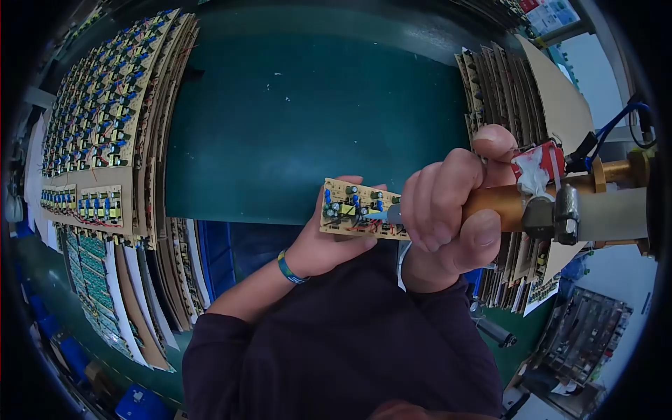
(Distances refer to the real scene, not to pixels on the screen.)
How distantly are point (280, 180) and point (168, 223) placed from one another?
1.730 feet

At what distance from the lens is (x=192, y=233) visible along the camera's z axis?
65.9 centimetres

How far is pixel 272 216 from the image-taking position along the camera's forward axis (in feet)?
1.025

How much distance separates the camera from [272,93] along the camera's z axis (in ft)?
0.973

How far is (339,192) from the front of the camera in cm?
24.8

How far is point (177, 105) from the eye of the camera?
267 mm

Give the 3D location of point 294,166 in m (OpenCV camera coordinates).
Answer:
(-0.060, -0.059, 0.306)

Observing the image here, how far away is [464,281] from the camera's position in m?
0.311

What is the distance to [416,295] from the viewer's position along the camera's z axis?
28.7 cm

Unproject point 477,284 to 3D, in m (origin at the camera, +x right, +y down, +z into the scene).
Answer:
(0.795, 0.431, 0.957)

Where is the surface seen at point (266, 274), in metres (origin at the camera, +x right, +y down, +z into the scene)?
(-0.098, 0.095, 0.285)

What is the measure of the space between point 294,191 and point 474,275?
1108 millimetres

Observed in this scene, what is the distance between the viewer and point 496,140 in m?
0.069

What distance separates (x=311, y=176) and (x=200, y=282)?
0.695 m

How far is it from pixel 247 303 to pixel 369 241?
20.1cm

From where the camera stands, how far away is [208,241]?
0.726 m
